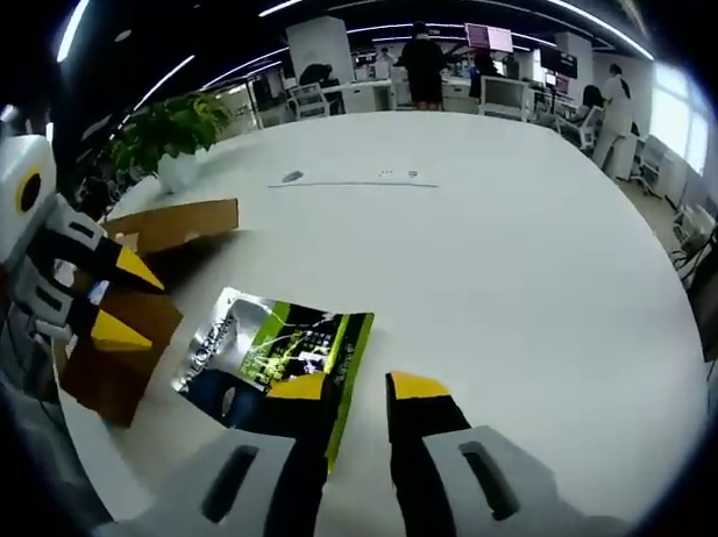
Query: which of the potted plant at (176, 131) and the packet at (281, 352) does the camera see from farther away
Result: potted plant
